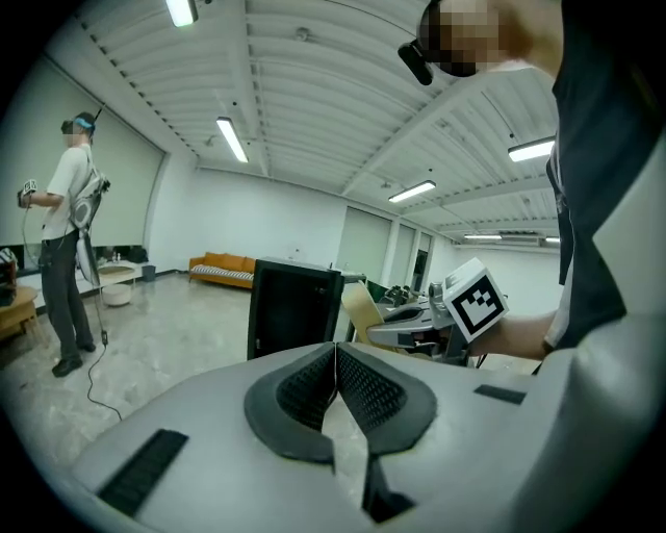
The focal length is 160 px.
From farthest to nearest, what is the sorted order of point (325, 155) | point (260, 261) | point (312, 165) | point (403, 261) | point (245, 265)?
point (403, 261)
point (245, 265)
point (312, 165)
point (325, 155)
point (260, 261)

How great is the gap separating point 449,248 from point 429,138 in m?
4.65

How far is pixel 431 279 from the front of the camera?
487.6 cm

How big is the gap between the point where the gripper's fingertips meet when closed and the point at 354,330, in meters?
1.00

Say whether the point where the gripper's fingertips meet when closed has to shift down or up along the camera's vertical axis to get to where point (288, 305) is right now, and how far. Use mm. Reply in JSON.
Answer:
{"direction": "down", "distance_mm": 181}

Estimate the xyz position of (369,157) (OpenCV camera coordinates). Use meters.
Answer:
(0.613, -1.851, 2.351)

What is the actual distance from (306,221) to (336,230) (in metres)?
0.82

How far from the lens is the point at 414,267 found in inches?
189.76

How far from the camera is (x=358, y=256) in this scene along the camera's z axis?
4.33 metres

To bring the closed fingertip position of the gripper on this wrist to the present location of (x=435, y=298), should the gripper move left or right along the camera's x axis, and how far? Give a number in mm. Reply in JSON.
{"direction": "right", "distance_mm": 138}

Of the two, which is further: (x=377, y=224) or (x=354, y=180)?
(x=377, y=224)

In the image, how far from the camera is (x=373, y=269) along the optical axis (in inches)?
177.39

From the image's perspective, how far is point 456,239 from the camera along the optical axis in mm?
4727

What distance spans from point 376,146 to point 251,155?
256.0 centimetres

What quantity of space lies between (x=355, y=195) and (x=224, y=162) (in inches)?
134.62

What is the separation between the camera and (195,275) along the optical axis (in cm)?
268.3

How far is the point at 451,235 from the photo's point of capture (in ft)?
15.44

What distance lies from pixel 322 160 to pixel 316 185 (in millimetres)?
926

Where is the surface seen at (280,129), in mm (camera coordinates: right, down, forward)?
(-833, -2114, 1918)

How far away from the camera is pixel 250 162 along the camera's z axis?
3.02 metres

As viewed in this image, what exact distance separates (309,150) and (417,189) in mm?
2033

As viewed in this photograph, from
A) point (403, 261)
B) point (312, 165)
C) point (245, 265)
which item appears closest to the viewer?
point (312, 165)

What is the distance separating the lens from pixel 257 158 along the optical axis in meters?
2.84

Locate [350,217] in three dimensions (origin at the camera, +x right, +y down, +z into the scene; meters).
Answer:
(0.436, -1.321, 4.153)

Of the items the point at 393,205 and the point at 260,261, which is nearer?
the point at 260,261

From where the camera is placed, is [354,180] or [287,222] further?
[287,222]

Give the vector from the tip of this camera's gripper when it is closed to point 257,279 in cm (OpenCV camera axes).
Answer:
(-34.0, 0.8, 53.1)
